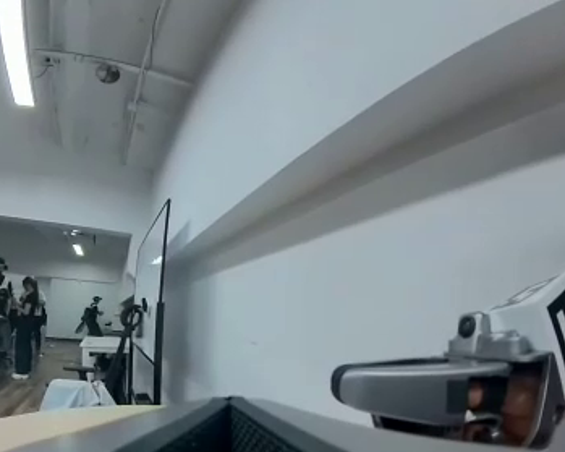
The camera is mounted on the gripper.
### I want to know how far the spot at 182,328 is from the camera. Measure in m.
About 1.536 m.

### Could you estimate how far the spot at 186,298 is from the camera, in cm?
About 156.0 cm.

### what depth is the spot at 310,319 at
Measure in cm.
About 69.8 cm.

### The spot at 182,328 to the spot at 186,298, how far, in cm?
About 22.8 cm.

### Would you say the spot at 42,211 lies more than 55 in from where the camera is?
Yes.

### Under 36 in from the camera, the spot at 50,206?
No.

